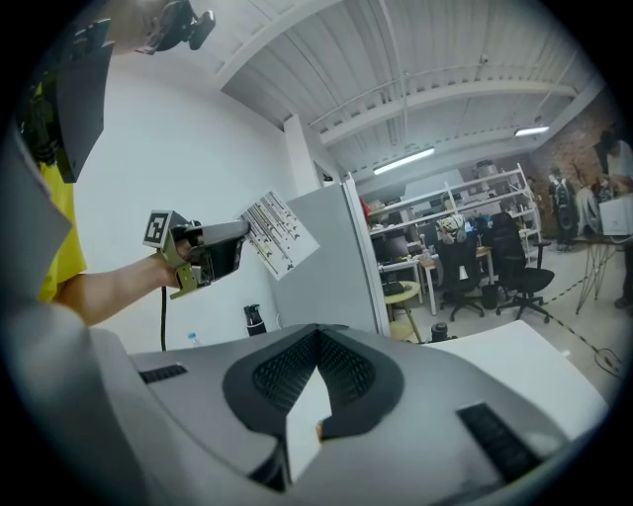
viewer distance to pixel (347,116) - 1.6m
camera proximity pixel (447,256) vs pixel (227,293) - pixel (227,293)
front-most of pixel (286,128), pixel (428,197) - pixel (286,128)
